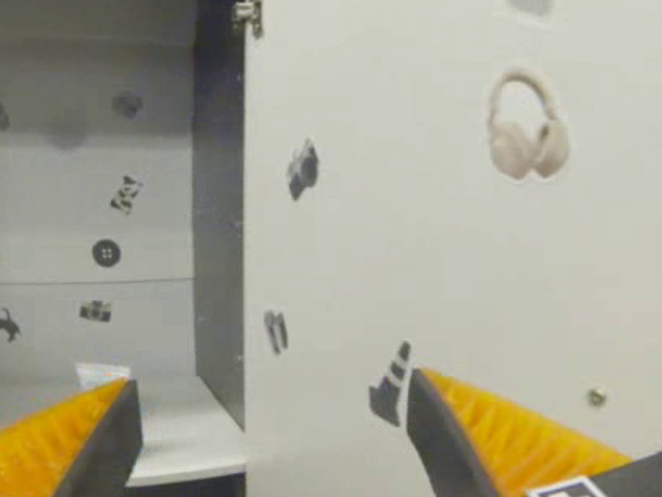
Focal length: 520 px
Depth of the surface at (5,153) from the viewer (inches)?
21.4 in

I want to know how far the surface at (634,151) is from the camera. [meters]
0.157 m

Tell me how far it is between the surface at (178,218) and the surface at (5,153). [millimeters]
249 mm

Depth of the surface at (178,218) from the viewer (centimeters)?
66.7 cm

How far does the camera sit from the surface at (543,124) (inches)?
7.4 in

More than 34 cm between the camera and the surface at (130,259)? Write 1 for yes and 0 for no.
1

